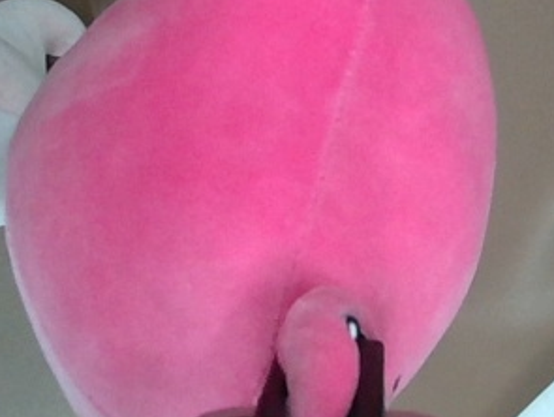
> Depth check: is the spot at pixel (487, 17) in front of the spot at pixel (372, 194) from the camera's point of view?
No
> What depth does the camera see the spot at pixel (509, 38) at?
The depth of the spot at pixel (509, 38) is 45.8 centimetres.
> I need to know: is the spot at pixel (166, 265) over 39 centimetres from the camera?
No
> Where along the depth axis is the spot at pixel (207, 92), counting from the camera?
The distance between the lens and the spot at pixel (207, 92) is 17.1 centimetres.
